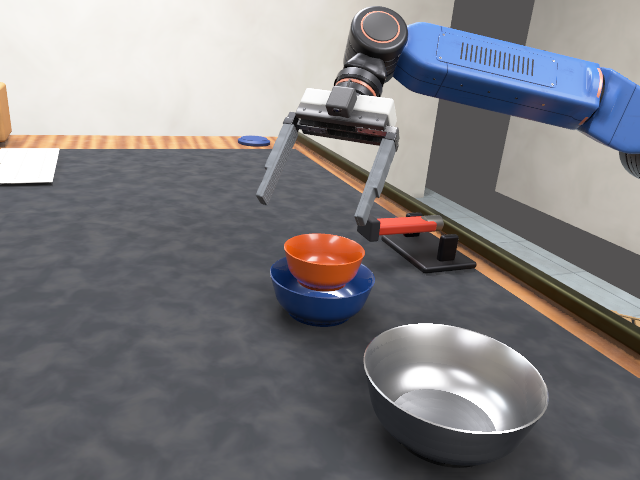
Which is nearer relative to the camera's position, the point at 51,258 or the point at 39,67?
the point at 51,258

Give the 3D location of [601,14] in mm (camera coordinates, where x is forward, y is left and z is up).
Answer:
(3667, -1944, 1558)

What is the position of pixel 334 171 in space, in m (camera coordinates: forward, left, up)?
(1.665, -0.045, 0.215)

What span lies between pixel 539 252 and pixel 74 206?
2.985m

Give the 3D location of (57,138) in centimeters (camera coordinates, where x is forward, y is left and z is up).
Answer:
(177.9, 87.9, 34.0)

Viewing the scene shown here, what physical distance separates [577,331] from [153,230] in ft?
2.584

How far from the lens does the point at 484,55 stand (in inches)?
30.02

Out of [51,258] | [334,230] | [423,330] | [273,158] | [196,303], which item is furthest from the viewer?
[334,230]

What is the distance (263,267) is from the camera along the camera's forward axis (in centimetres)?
94.0

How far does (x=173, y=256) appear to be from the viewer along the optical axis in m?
0.952

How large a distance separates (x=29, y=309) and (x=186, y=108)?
113.38 inches

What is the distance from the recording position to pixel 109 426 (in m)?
0.548

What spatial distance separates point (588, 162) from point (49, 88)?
3616 millimetres

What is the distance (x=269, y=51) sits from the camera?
11.450 ft

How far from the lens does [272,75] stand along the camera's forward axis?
11.664 feet

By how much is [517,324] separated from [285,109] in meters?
3.084

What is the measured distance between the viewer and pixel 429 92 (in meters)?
0.797

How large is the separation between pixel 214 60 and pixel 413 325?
3.113 metres

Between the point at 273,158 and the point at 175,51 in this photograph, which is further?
the point at 175,51

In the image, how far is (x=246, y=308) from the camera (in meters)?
0.799

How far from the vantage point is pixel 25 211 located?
3.611 feet

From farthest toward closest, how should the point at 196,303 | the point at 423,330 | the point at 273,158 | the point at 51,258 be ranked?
the point at 51,258 > the point at 196,303 > the point at 273,158 > the point at 423,330

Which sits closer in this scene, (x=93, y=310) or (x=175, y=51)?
(x=93, y=310)
